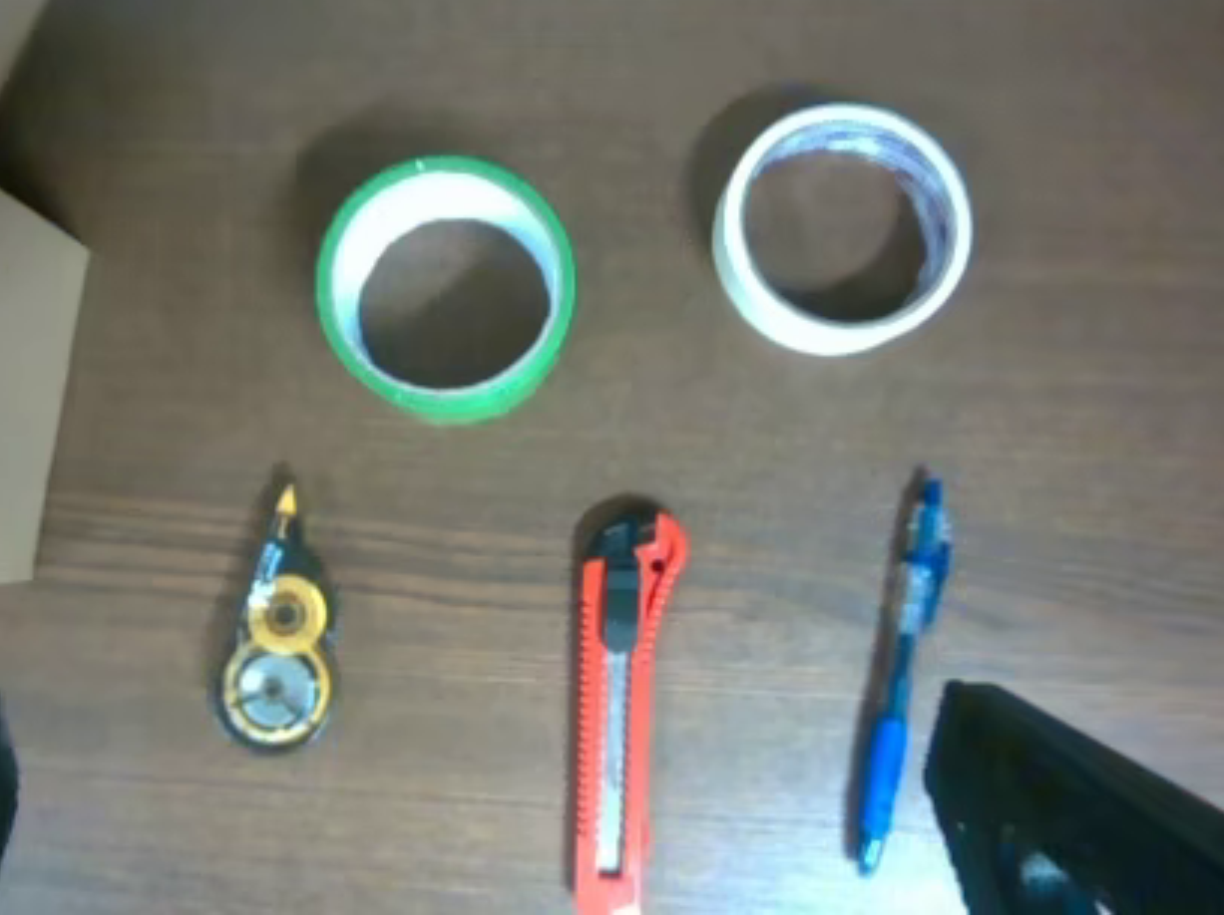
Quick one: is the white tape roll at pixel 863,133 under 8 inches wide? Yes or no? yes
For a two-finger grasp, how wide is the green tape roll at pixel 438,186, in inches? 3.5 inches
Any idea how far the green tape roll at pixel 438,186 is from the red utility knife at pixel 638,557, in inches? 6.1 inches
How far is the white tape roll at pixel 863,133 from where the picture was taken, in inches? 14.6 inches
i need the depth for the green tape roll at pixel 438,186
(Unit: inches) 13.9 inches
